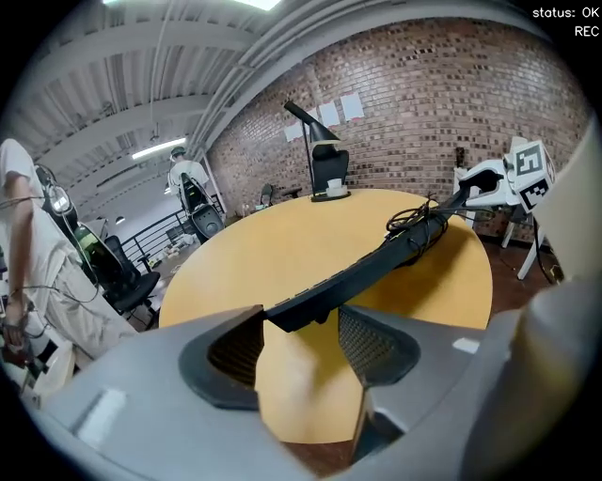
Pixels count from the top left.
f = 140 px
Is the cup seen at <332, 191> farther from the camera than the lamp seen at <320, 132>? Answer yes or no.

yes

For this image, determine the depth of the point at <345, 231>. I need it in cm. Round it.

38

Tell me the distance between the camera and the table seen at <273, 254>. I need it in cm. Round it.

37

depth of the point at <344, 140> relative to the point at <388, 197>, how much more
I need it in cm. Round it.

93

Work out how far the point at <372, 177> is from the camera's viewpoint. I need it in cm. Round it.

150

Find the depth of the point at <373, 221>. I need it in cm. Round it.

39

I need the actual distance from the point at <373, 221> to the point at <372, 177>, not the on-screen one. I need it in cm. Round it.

145

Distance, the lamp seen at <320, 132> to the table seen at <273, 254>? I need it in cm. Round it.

59

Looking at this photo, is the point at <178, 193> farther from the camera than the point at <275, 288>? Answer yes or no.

yes

